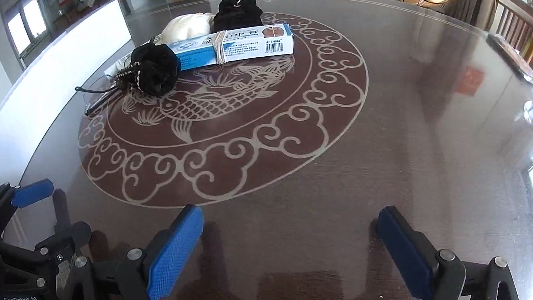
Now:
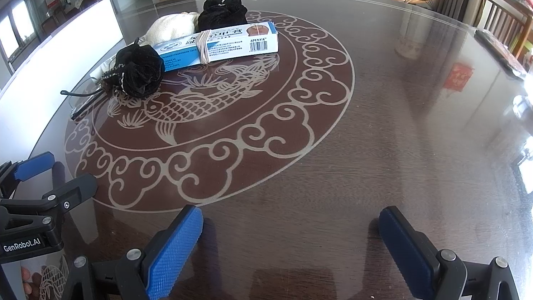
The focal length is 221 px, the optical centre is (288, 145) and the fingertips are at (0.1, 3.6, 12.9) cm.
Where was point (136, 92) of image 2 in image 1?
[152, 89]
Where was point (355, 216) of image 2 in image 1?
[366, 216]
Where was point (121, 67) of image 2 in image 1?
[137, 65]
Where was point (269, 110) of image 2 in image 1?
[284, 111]
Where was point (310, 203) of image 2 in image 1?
[323, 202]
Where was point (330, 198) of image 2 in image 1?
[343, 197]
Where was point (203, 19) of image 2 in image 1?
[219, 20]
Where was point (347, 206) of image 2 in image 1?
[359, 206]
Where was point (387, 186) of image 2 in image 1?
[398, 188]
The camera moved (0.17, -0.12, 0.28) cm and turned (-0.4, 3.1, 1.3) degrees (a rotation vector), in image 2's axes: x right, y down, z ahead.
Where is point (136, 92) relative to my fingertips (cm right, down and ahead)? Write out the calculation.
In image 1: (152, 89)
Lens distortion: too large to triangulate
Depth ≈ 16.5 cm
Right of the camera ≈ -14.2 cm
Down from the camera ≈ -5.0 cm
From the fingertips = (right, down, depth) − fingertips = (-14.2, -5.0, 16.5) − (0.1, 3.6, 12.9) = (-14.3, -8.6, 3.6) cm
Would the fingertips close on that exact spot? no
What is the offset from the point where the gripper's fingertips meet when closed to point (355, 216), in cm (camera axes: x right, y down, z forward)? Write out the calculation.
In image 1: (366, 216)
Lens distortion: small
Corrected for the turn = (366, 216) rotated by (0.4, -3.1, -1.3) degrees = (354, 211)
Shift in y = 211 − 216 = -5 px, too small to triangulate
Depth ≈ 11.7 cm
Right of the camera ≈ 3.8 cm
Down from the camera ≈ 4.0 cm
From the fingertips = (right, down, depth) − fingertips = (3.8, 4.0, 11.7) − (0.1, 3.6, 12.9) = (3.7, 0.4, -1.2) cm
Would the fingertips close on that exact spot? maybe
